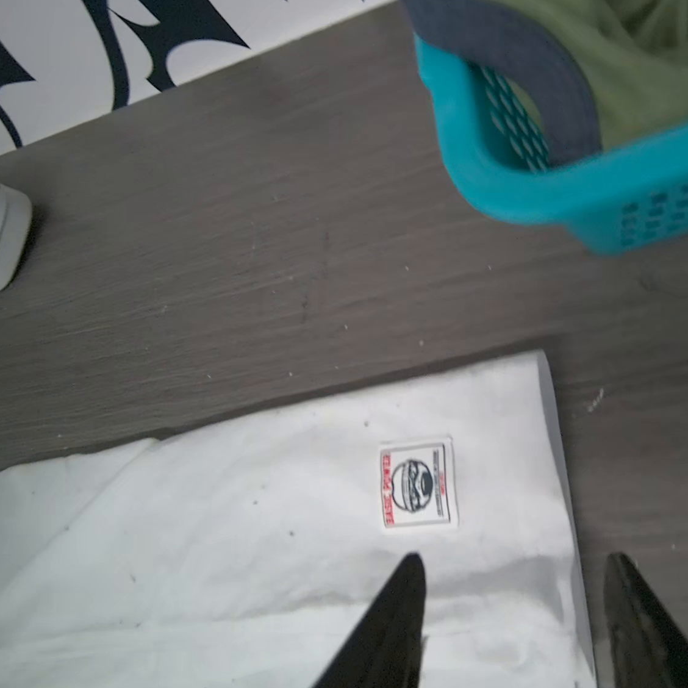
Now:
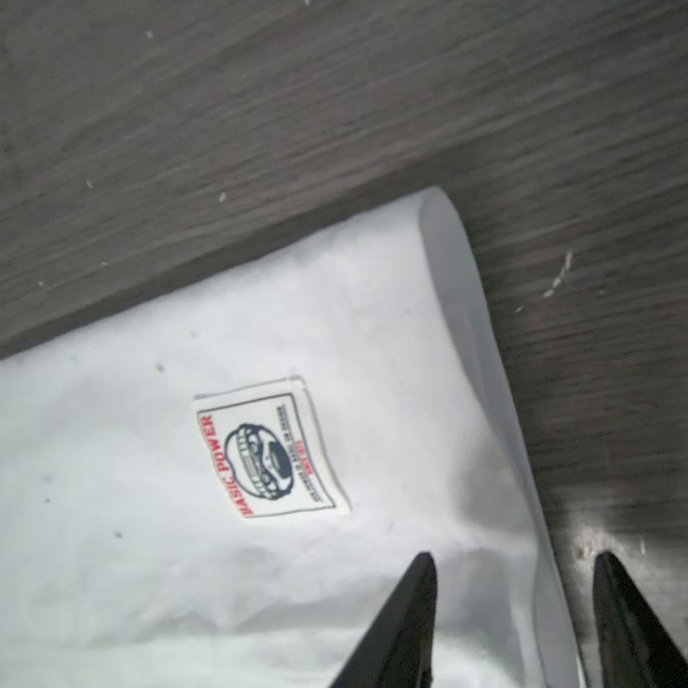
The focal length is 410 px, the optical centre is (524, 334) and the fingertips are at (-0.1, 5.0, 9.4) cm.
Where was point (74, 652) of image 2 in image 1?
[226, 622]
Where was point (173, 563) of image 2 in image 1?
[323, 558]
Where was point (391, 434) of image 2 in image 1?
[495, 473]
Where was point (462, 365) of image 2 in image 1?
[548, 437]
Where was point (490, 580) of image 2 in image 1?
[542, 573]
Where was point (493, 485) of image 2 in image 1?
[551, 509]
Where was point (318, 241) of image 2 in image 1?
[484, 365]
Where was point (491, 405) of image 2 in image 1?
[558, 465]
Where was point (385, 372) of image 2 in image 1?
[500, 436]
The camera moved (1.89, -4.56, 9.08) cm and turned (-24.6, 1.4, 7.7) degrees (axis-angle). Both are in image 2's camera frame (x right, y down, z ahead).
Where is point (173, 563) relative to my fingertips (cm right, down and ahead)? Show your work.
Match in image 1: (323, 558)
Lens distortion: small
Without the rotation = (323, 558) rotated by (24.6, -1.4, -7.7) degrees = (355, 386)
Disparity in x = 355 - 173 = 182 px
Pixels from centre = 355 - 524 = -169 px
Depth = (focal length * move right - pixels from centre * move ahead) / disparity = (410 * 1.89 - (-169) * 9.08) / 182 = (774.9 - (-1534.52)) / 182 = 2309.42 / 182 = 12.7 cm
Right of the camera ≈ -10.9 cm
Down from the camera ≈ 6.7 cm
Offset = (right, down, depth) - fingertips = (-10.9, 6.7, 12.7) - (-0.1, 5.0, 9.4) = (-10.8, 1.7, 3.3) cm
Would closing now pinch that exact spot? no
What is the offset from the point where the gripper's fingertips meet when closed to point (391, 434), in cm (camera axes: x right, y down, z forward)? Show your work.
Match in image 1: (495, 473)
Lens distortion: small
Without the rotation = (495, 473) rotated by (24.6, -1.4, -7.7) degrees = (493, 296)
Disparity in y = 296 - 434 = -138 px
Pixels from centre = 296 - 334 = -38 px
Depth = (focal length * move down - pixels from centre * move ahead) / disparity = (410 * (-4.56) - (-38) * 9.08) / (-138) = (-1869.6 - (-345.04)) / (-138) = -1524.56 / (-138) = 11.0 cm
Right of the camera ≈ -3.6 cm
Down from the camera ≈ 2.5 cm
Offset = (right, down, depth) - fingertips = (-3.6, 2.5, 11.0) - (-0.1, 5.0, 9.4) = (-3.5, -2.5, 1.6) cm
Would closing now pinch that exact spot? no
